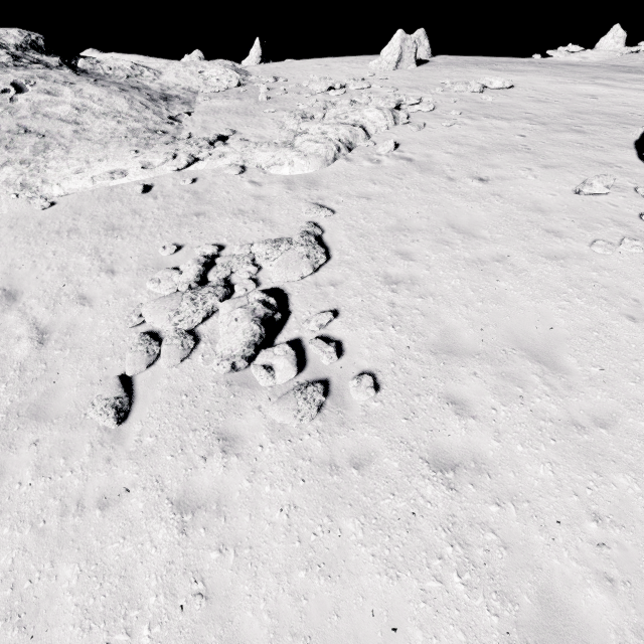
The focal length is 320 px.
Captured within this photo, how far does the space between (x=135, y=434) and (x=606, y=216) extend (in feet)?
42.1

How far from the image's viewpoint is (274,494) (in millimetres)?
5195

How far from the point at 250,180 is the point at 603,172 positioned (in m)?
12.1

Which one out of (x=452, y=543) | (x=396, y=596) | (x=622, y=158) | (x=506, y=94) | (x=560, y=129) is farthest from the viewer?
(x=506, y=94)

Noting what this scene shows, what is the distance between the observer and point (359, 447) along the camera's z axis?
5551 millimetres

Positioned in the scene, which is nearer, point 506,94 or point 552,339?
point 552,339

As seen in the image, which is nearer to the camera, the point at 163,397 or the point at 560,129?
the point at 163,397

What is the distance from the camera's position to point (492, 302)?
24.0ft

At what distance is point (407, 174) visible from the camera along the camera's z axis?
38.1 feet

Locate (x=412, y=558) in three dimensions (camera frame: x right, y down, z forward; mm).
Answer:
(1270, 3340, 4539)

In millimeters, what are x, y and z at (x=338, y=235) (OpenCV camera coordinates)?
(485, -2513, 9406)

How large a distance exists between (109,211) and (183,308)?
263 inches

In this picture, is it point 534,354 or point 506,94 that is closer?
point 534,354

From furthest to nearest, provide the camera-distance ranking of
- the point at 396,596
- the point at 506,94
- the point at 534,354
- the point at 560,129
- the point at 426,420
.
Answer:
the point at 506,94 → the point at 560,129 → the point at 534,354 → the point at 426,420 → the point at 396,596

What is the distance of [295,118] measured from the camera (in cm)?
1573

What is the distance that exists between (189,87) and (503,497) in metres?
29.6

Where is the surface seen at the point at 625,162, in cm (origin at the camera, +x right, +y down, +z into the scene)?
(1031, -542, 1094)

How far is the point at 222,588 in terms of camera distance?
177 inches

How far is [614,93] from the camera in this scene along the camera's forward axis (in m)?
16.8

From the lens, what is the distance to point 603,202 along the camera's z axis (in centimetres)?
947

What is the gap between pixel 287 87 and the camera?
22094 millimetres

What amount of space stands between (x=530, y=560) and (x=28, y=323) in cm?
1123

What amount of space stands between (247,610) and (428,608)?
241 cm
